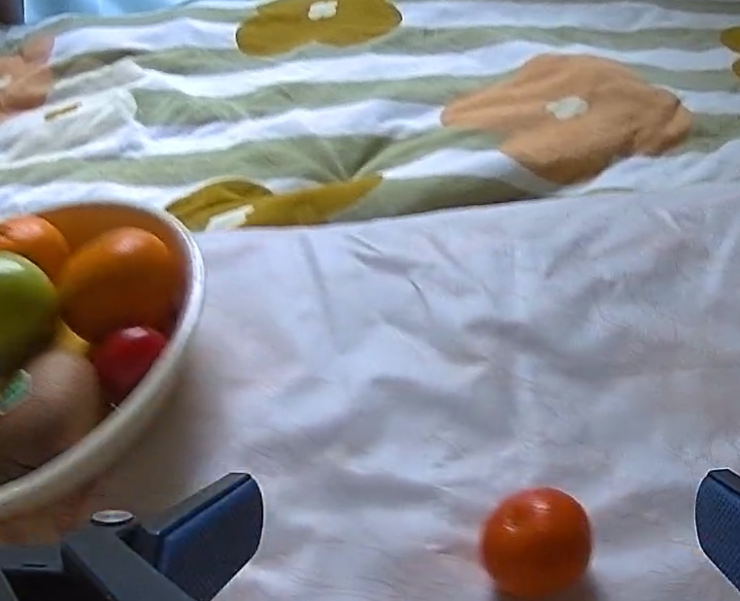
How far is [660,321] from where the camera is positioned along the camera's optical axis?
0.992 feet

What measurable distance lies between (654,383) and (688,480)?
4.9cm

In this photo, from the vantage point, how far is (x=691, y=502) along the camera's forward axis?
23.4 cm

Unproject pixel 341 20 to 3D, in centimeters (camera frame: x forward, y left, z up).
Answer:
(105.1, 5.3, 42.6)

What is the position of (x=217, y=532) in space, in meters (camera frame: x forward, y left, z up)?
(0.126, 0.029, -0.042)

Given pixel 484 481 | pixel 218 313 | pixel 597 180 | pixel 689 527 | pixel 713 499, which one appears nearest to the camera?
pixel 713 499

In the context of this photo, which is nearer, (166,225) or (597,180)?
(166,225)

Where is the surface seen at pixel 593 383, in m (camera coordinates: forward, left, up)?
(0.283, -0.090, -0.034)

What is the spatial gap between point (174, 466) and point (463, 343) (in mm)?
132

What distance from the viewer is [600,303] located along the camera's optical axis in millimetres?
314

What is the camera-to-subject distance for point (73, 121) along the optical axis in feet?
3.160

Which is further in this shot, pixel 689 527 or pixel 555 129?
pixel 555 129

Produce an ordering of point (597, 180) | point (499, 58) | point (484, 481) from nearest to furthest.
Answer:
point (484, 481) → point (597, 180) → point (499, 58)

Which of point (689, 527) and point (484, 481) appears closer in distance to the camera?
point (689, 527)

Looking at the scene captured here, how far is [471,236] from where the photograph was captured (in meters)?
0.362

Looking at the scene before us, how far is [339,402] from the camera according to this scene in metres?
0.293

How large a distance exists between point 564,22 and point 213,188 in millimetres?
577

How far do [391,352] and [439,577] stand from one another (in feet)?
0.350

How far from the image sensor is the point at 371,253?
1.181 feet

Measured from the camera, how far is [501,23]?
1004 millimetres

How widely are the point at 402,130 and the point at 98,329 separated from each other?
0.592 meters

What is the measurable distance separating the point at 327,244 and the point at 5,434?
7.39 inches

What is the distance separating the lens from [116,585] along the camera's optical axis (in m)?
0.083
